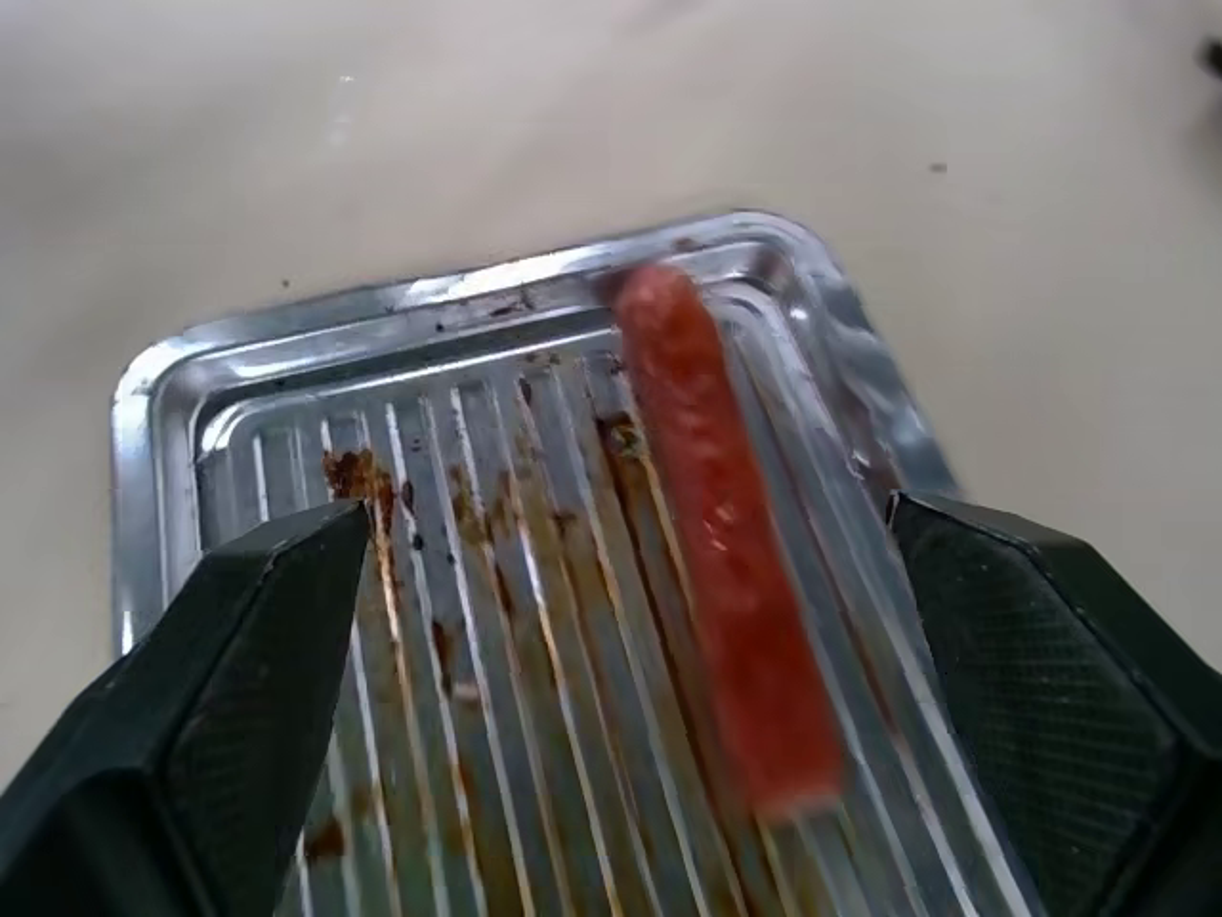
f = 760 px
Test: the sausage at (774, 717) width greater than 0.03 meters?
nope

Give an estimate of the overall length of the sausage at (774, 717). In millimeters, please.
107 millimeters

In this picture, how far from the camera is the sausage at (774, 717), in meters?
0.127 meters

